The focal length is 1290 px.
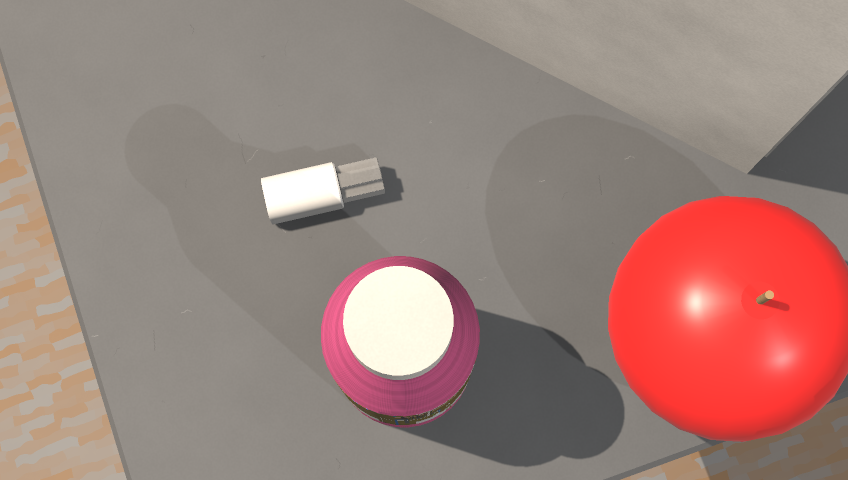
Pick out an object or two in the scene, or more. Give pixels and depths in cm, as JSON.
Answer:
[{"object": "plug", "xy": [320, 189], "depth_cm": 44.0}]

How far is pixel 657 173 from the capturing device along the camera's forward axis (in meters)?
0.46

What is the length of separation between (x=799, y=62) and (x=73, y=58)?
0.25 meters

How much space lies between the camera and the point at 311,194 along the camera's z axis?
17.32 inches

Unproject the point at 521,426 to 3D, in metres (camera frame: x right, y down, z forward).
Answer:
(0.033, 0.063, 0.438)

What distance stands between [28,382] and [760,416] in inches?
42.51

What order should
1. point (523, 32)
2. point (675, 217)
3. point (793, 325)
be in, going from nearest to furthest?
point (793, 325), point (675, 217), point (523, 32)

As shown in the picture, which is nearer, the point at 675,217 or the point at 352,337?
the point at 352,337

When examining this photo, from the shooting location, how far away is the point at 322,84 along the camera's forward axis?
0.46 m

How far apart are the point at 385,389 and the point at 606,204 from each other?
0.421 feet

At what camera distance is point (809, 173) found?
1.495 ft

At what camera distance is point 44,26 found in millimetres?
467

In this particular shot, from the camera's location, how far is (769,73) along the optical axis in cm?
37.3

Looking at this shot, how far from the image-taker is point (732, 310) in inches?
14.74

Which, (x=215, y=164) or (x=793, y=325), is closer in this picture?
(x=793, y=325)

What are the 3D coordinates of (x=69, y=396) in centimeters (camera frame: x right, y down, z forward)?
(-36.5, 16.1, 132.8)

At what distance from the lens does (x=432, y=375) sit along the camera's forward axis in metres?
0.36

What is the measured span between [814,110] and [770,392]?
12.9 centimetres
